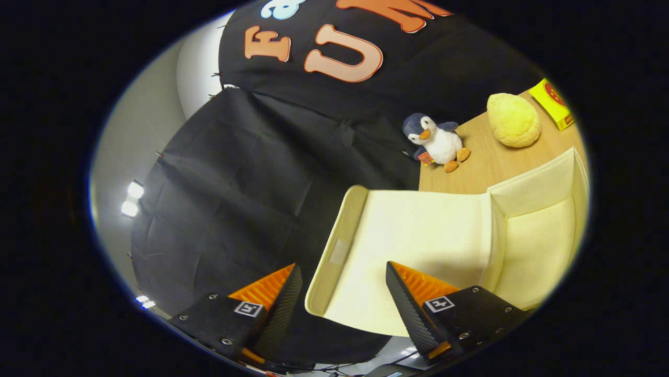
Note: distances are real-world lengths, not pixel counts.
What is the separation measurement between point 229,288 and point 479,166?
1127 mm

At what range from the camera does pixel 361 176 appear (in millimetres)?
869

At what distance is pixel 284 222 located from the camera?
28.08 inches

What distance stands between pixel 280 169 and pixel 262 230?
326mm

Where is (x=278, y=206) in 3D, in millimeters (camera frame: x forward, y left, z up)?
(722, 273, -54)

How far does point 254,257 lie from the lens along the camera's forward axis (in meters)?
0.633

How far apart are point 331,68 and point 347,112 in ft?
0.915

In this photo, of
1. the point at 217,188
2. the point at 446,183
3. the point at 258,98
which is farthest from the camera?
the point at 258,98

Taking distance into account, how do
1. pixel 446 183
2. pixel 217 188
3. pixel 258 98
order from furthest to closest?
1. pixel 258 98
2. pixel 217 188
3. pixel 446 183

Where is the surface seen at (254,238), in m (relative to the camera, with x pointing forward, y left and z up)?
(0.655, 0.374, -0.214)

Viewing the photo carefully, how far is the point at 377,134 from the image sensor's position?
0.805 m

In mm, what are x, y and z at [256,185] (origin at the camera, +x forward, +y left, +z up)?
(712, 379, 50)

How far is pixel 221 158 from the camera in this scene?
0.680m

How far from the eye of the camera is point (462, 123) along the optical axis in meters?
0.536

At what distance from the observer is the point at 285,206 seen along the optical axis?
0.730m

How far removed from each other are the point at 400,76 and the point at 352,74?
0.642 feet

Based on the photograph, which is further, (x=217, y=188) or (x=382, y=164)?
(x=382, y=164)

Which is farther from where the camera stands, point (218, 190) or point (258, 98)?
point (258, 98)

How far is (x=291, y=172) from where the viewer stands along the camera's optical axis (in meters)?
0.770

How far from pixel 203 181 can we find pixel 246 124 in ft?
1.349

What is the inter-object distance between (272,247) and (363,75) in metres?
0.911

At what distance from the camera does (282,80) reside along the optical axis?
65.2 cm
